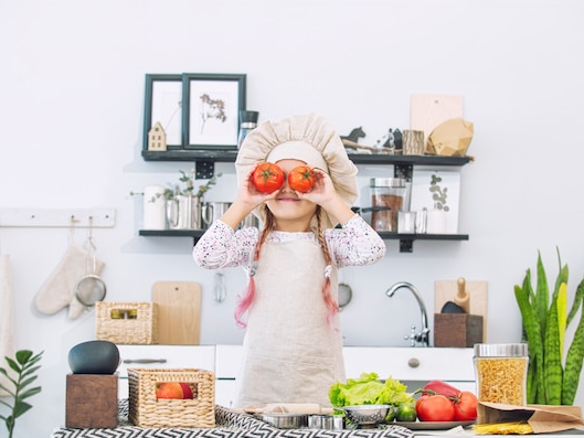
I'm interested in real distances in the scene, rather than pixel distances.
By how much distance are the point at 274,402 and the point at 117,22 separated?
2287 mm

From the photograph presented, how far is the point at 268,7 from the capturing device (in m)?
4.26

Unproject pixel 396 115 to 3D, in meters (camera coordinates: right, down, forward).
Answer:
(0.46, -0.46, 4.23)

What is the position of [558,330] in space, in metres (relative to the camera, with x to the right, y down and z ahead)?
(1.09, 0.46, 3.91)

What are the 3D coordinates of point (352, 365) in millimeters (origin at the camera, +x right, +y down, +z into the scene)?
(241, 582, 3791)

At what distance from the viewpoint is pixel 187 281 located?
13.6 feet

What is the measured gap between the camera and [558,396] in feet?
12.6

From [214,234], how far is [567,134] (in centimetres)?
234

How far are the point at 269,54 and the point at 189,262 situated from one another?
98cm

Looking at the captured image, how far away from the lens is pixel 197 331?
13.5ft

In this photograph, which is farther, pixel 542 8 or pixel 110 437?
pixel 542 8

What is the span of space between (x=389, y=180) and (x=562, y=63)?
1.02m

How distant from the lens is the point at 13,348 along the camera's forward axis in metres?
4.02

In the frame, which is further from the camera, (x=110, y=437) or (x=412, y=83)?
(x=412, y=83)

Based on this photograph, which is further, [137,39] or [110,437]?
[137,39]

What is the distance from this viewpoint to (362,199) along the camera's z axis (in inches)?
166

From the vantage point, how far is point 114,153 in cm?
418

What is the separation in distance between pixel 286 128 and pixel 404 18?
5.88ft

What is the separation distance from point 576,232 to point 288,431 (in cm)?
295

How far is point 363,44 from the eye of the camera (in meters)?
4.26

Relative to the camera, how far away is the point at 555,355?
3.87m
